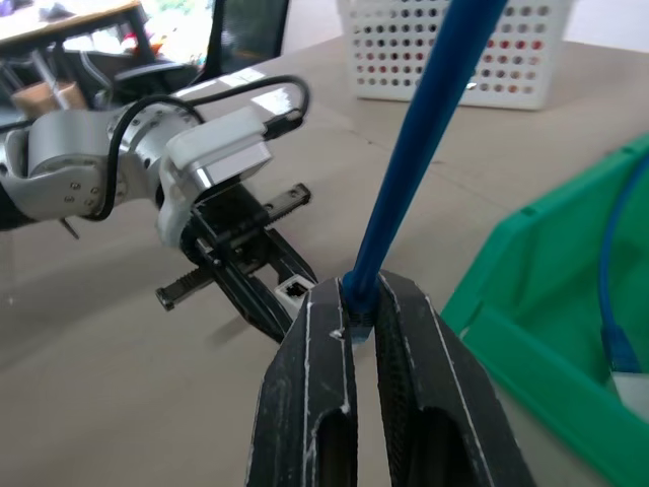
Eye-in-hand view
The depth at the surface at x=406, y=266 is 0.276 m.
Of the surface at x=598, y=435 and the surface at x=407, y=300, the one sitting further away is the surface at x=598, y=435.
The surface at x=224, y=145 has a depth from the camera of 0.185 m.
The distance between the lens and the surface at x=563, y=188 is 0.186 m.
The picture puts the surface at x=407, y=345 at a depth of 0.067 m.
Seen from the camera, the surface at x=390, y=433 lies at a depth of 0.069 m.
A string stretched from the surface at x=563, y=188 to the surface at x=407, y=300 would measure 0.149 m.
